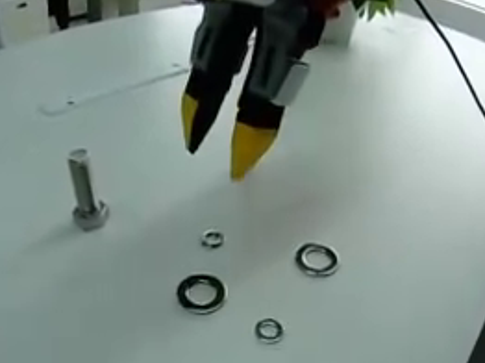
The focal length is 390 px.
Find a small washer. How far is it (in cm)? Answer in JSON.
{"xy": [189, 282], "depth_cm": 27.8}
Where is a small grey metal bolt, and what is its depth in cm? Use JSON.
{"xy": [91, 213], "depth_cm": 31.2}
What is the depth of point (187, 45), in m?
0.78
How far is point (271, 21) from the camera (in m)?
0.22
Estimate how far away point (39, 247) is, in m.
0.29
